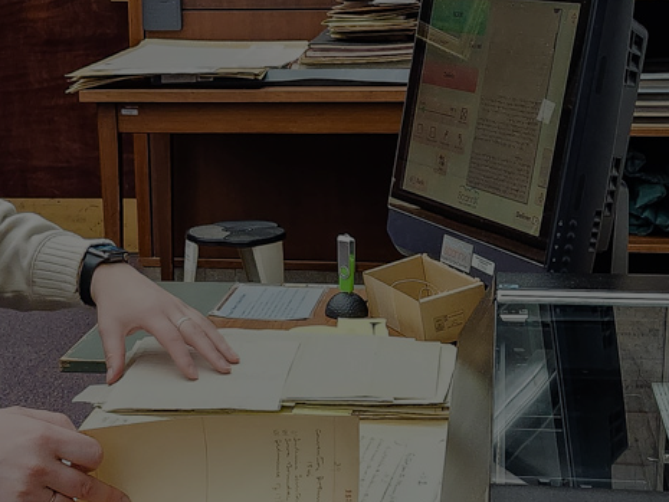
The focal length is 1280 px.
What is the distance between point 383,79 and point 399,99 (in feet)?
0.28

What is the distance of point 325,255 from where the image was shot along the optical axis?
3684 mm

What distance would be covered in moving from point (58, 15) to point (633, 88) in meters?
3.44

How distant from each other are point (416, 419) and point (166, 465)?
0.29 m

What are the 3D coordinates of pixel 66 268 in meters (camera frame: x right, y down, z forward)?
(-0.31, 0.02, 1.48)

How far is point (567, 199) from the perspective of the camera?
1.37 m

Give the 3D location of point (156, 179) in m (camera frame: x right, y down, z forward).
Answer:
(-0.51, -0.21, 3.66)

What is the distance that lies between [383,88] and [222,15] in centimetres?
84

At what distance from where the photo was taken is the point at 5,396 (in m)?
3.16

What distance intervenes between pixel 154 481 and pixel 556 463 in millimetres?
373

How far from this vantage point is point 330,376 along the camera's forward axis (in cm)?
126

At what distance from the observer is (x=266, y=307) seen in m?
1.67

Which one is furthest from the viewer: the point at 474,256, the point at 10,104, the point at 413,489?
the point at 10,104

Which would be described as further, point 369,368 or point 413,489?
point 369,368

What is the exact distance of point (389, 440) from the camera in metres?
1.18

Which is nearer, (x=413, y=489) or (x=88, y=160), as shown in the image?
(x=413, y=489)

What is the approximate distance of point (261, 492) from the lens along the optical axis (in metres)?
1.03

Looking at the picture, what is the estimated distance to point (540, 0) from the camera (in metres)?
1.42

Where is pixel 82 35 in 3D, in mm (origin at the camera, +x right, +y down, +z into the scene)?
(-903, -775, 4540)

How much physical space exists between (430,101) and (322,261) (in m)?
2.10

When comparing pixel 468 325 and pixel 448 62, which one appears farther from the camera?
pixel 448 62

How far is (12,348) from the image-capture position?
3532 mm

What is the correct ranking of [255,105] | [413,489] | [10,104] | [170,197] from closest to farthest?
1. [413,489]
2. [255,105]
3. [170,197]
4. [10,104]
